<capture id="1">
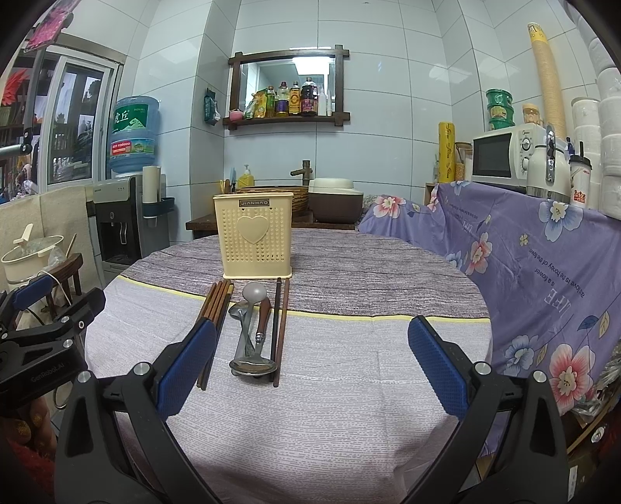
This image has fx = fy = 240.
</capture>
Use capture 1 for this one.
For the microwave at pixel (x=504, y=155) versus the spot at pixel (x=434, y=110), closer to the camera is the microwave at pixel (x=504, y=155).
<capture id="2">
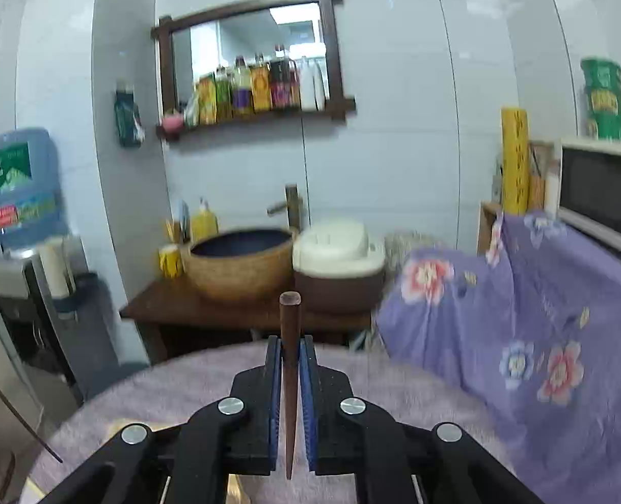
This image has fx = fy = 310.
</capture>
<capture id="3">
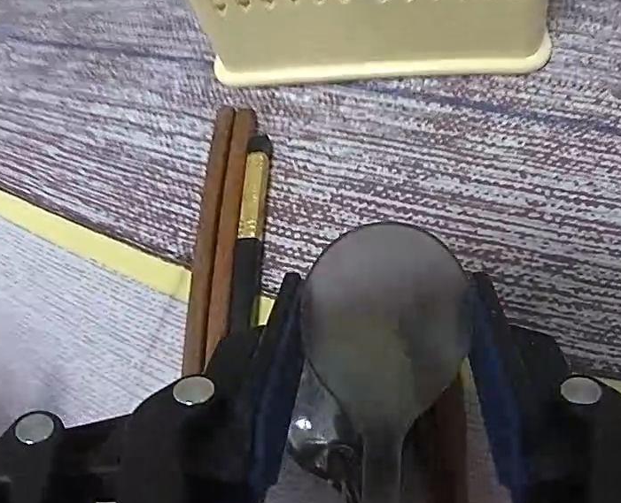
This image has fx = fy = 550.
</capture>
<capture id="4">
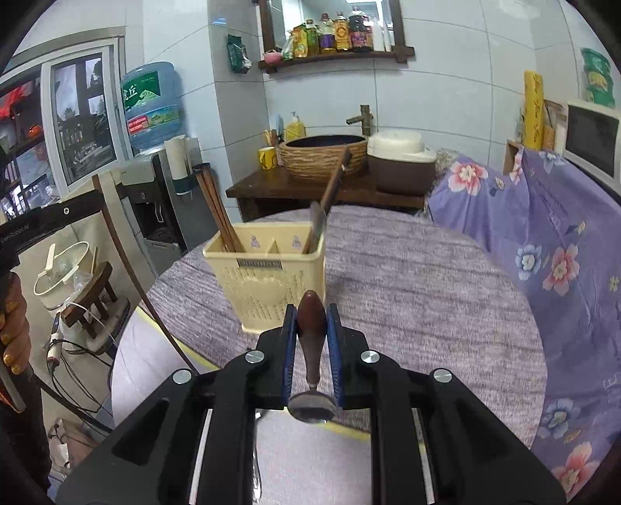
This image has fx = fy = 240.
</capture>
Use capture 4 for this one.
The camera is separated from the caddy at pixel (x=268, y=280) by 27.0 centimeters.
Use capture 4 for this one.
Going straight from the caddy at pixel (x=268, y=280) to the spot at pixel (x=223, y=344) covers 15.5 centimeters.
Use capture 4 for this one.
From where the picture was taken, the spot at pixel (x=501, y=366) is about 22.5 centimeters away.
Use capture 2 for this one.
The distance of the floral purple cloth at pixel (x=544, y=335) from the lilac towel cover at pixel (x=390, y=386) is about 47.2 centimeters.
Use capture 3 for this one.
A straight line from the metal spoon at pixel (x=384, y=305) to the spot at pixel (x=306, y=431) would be 4.3 centimeters long.
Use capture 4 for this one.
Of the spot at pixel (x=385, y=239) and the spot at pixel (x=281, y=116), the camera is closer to the spot at pixel (x=385, y=239).
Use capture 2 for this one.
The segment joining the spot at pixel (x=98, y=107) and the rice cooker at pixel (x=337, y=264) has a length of 88.9 centimeters.
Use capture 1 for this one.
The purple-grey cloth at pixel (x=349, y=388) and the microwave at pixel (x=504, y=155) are 100.5 centimeters apart.
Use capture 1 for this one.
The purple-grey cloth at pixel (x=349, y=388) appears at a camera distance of 19.5 centimeters.
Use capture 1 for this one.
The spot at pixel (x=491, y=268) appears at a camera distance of 61.1 centimeters.
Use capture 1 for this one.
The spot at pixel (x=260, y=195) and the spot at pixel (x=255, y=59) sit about 139.9 centimeters from each other.
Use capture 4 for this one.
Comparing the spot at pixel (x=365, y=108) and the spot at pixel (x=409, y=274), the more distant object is the spot at pixel (x=365, y=108).
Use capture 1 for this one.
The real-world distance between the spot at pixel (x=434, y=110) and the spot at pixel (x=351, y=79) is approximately 56.4 centimeters.
